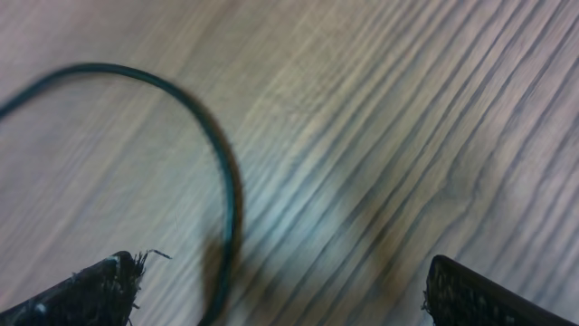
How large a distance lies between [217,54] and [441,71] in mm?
107

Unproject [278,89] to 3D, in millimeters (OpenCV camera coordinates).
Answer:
(-4, -35, 141)

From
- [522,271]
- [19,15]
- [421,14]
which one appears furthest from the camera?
[19,15]

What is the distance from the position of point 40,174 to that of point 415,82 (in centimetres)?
19.6

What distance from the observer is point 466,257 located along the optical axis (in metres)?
0.11

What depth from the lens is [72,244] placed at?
145 millimetres

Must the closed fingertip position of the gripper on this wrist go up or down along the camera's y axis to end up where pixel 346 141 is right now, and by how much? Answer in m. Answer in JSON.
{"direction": "up", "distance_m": 0.044}

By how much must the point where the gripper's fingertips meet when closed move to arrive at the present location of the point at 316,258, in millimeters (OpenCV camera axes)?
(13, 6, 29)

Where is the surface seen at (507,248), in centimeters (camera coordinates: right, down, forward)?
(8.5, 3.4, 11.2)

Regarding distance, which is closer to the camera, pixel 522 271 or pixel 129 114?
pixel 522 271

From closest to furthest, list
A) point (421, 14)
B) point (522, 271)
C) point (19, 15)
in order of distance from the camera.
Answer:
point (522, 271), point (421, 14), point (19, 15)

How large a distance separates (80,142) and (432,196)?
176 mm

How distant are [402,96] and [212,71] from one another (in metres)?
0.09

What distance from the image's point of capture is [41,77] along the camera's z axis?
0.17 meters

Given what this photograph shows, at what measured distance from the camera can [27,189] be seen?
155mm

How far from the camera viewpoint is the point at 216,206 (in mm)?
135

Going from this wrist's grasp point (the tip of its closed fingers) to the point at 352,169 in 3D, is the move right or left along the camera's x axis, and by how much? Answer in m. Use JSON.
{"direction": "right", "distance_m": 0.029}

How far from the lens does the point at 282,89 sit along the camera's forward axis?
0.461 ft

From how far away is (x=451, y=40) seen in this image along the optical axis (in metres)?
0.13

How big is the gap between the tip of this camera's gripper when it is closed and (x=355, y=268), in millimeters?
39

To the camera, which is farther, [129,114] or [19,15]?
[19,15]

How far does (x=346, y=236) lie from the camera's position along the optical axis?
0.404ft

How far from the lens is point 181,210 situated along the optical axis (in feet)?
0.45

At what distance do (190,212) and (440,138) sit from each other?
4.56 inches

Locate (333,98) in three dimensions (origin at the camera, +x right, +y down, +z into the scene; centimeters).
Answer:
(2.1, -2.9, 13.5)

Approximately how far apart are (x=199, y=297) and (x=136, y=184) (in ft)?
0.20

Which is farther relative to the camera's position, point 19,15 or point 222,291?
point 19,15
